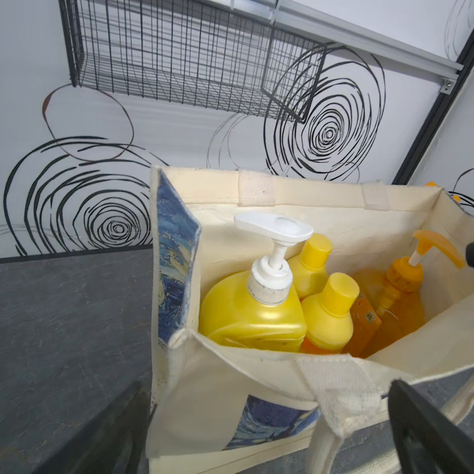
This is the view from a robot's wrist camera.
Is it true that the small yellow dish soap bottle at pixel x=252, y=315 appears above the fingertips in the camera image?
Yes.
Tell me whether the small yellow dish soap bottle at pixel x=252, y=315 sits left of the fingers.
Yes
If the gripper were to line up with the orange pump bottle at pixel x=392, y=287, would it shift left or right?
Horizontally, the orange pump bottle at pixel x=392, y=287 is offset from the gripper to the right.
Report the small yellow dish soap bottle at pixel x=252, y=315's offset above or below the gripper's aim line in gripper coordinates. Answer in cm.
The TCP, moving up or down in the end effector's frame to center on the small yellow dish soap bottle at pixel x=252, y=315, needs to go 5.7 centimetres down.
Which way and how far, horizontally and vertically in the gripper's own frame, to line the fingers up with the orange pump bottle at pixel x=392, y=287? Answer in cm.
The alignment correction needed for the orange pump bottle at pixel x=392, y=287 in the gripper frame is 14.6 centimetres right and 9.8 centimetres down.
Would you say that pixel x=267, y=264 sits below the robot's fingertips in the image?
No.
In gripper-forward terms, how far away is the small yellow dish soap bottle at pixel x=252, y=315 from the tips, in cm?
In the pointing direction, the distance still to close between the jaws and the small yellow dish soap bottle at pixel x=252, y=315 is 10.1 centimetres.
